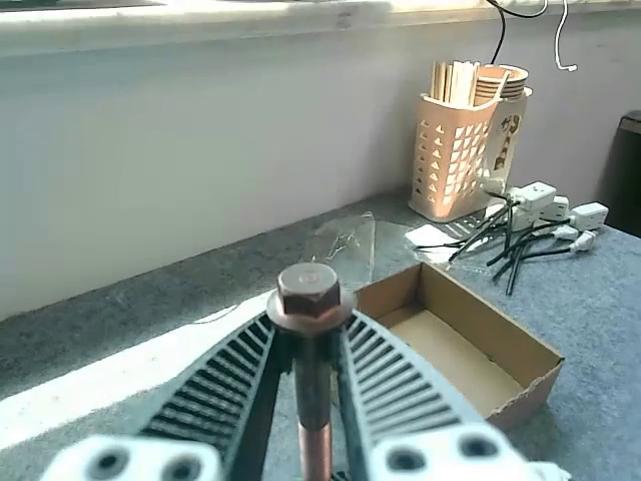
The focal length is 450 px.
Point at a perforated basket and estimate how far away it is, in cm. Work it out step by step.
Location: (453, 134)
Edge pixels: (414, 152), (484, 159)
Span in the image = sqrt((484 - 414)^2 + (159 - 152)^2) = 70 px
Actual span ≈ 9.1 cm
Depth = focal length * actual span / span in the image = 450 * 9.1 / 70 = 58.5 cm
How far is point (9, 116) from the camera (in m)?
0.381
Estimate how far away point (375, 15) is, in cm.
50.7
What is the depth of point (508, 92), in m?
0.569
